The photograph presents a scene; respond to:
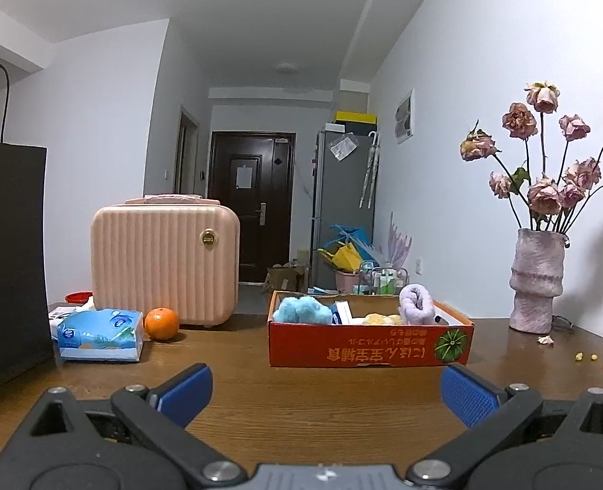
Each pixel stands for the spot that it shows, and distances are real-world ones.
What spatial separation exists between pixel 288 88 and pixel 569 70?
4.207 m

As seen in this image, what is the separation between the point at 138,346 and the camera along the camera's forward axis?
0.500 metres

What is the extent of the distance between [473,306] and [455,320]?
942mm

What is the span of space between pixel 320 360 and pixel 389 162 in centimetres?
257.6

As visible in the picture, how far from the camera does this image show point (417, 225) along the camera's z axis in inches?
85.09

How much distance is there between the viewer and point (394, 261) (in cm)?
257.7

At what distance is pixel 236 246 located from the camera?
2.248 ft

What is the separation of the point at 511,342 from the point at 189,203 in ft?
2.364

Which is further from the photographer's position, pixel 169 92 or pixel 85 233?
pixel 169 92

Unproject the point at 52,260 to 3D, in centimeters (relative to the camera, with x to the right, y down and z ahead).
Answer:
(-225.2, 8.1, 267.3)

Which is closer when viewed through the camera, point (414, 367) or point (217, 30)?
point (414, 367)

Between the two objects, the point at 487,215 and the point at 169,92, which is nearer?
the point at 487,215

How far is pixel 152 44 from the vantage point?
259.9cm

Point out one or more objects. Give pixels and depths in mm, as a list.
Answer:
- red cardboard box [369,346]: 513 mm
- pink case [167,264]: 648 mm
- rolled lilac cloth [417,303]: 581 mm
- blue tissue pack [102,336]: 462 mm

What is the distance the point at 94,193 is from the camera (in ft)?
8.747

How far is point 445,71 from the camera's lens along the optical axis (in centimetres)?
171.1

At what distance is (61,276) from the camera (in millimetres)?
2692

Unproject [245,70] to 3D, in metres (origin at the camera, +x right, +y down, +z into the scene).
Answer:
(-0.697, -2.123, 3.977)
